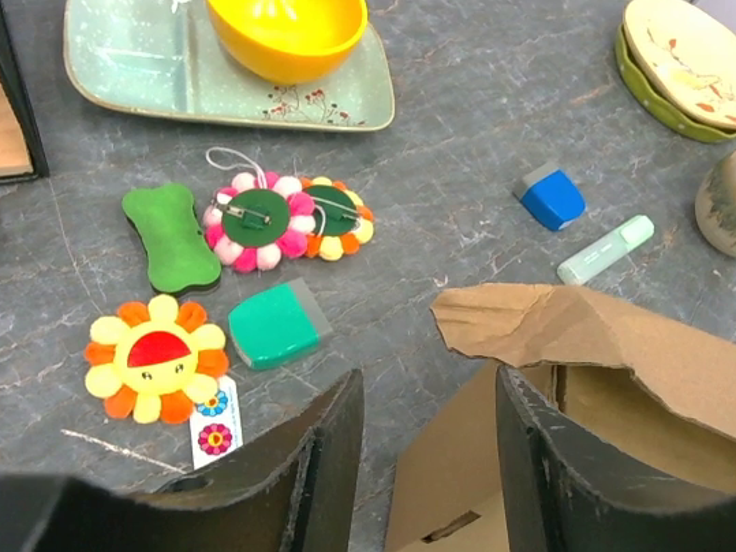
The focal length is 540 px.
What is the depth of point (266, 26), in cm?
38.9
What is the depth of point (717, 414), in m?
0.15
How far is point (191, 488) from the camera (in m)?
0.07
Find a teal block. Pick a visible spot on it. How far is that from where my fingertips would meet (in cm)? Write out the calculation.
Where the fingertips would meet: at (429, 382), depth ≈ 14.9 cm
Teal block: at (275, 327), depth ≈ 31.0 cm
Ahead = object depth - fingertip depth = 31.0 - 14.9 = 16.1 cm
Right of the fingertips ≈ -9.1 cm
Down from the fingertips ≈ -1.2 cm
Straight-line distance = √(ahead² + right² + down²) = √(16.1² + (-9.1)² + (-1.2)²) = 18.5 cm
